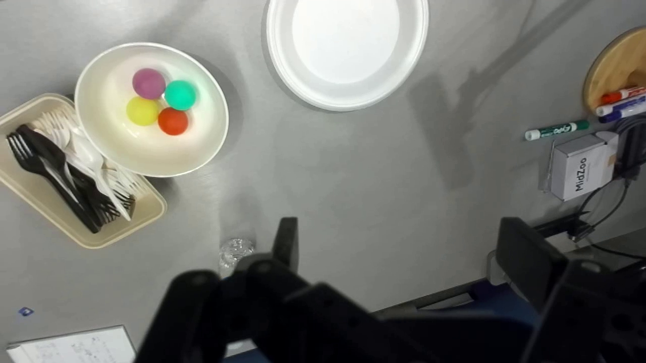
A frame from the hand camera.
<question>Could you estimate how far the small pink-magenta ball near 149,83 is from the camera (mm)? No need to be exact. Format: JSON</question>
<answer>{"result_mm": 469}</answer>
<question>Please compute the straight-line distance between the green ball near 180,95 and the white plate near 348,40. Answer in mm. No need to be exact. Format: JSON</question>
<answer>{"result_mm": 243}</answer>
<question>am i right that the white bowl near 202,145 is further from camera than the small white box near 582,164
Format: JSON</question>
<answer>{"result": false}</answer>
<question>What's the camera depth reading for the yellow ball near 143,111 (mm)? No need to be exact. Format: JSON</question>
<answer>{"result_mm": 487}</answer>
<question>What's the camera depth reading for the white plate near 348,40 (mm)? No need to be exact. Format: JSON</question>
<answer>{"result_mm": 526}</answer>
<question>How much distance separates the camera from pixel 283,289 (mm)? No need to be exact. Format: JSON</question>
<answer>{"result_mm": 104}</answer>
